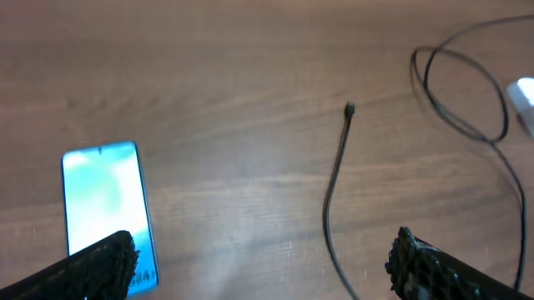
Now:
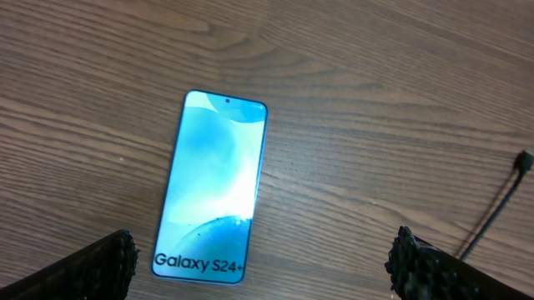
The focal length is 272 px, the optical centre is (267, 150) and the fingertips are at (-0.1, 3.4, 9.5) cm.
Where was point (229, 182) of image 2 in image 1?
[118, 212]
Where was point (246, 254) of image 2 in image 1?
[155, 261]
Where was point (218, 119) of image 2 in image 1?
[95, 166]
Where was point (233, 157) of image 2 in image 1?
[117, 191]
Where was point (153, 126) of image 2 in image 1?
[39, 193]
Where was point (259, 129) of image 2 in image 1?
[133, 161]
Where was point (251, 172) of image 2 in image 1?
[136, 197]
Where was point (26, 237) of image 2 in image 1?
out of view
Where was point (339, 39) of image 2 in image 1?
[180, 76]
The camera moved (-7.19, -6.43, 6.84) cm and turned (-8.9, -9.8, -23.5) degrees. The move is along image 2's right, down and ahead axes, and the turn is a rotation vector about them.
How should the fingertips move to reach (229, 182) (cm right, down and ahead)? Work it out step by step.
Match in image 1: (118, 212)
Lens distortion: small
Corrected for the turn = (118, 212) rotated by (8.9, 9.8, 23.5) degrees = (171, 117)
Disparity in y = 117 - 182 = -65 px
Pixels from centre = 117 - 150 = -33 px
Depth = (focal length × move down - pixels from centre × move ahead) / disparity = (272 × (-6.43) - (-33) × 6.84) / (-65) = (-1748.96 - (-225.72)) / (-65) = -1523.24 / (-65) = 23.4 cm
Right of the camera = (x - centre x) × depth / focal length = (229 - 267) × 23.4 / 272 = -3.3 cm
Down from the camera = (y - centre y) × depth / focal length = (182 - 150) × 23.4 / 272 = 2.8 cm
Offset = (right, down, depth) - fingertips = (-3.3, 2.8, 23.4) - (-0.1, 3.4, 9.5) = (-3.2, -0.6, 13.9) cm
Between the fingers? no
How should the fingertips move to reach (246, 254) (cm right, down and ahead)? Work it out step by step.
Match in image 1: (155, 261)
Lens distortion: small
Corrected for the turn = (155, 261) rotated by (8.9, 9.8, 23.5) degrees = (185, 171)
Disparity in y = 171 - 254 = -83 px
Pixels from centre = 171 - 150 = 21 px
Depth = (focal length × move down - pixels from centre × move ahead) / disparity = (272 × (-6.43) - 21 × 6.84) / (-83) = (-1748.96 - 143.64) / (-83) = -1892.6 / (-83) = 22.8 cm
Right of the camera = (x - centre x) × depth / focal length = (246 - 267) × 22.8 / 272 = -1.8 cm
Down from the camera = (y - centre y) × depth / focal length = (254 - 150) × 22.8 / 272 = 8.7 cm
Offset = (right, down, depth) - fingertips = (-1.8, 8.7, 22.8) - (-0.1, 3.4, 9.5) = (-1.7, 5.3, 13.3) cm
Between the fingers? no
